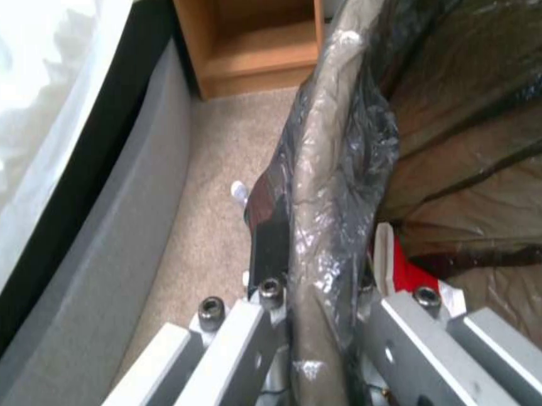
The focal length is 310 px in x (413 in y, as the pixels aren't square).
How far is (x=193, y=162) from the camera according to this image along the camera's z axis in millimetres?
900

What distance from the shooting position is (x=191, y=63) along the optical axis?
100.0 centimetres

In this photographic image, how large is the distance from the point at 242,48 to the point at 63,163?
74.9cm

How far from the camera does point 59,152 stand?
453mm

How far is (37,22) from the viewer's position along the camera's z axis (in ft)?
1.359

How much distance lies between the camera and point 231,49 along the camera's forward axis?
108.5cm

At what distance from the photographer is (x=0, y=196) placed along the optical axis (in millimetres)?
381

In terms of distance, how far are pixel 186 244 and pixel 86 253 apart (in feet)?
0.793

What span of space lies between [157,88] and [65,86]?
13.68 inches

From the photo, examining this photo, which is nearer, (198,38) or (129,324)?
(129,324)

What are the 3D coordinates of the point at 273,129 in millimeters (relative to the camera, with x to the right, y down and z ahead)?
(9, -165, 918)

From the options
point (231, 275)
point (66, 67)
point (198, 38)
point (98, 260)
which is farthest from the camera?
point (198, 38)

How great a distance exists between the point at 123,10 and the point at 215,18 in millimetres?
663

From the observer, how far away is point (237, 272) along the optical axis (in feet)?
2.212

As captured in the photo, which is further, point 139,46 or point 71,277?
point 139,46

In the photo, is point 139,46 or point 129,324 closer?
point 129,324

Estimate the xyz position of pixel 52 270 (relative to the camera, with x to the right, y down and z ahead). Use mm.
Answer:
(-364, 84, 508)

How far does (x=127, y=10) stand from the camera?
0.533 metres

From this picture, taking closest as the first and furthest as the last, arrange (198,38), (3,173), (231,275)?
1. (3,173)
2. (231,275)
3. (198,38)

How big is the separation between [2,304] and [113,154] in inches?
11.46

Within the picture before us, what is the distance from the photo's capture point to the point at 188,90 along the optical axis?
103.9 centimetres

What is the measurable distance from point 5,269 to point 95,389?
0.249 meters

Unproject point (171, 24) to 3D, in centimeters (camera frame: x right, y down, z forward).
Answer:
(-29.4, -39.7, 90.4)
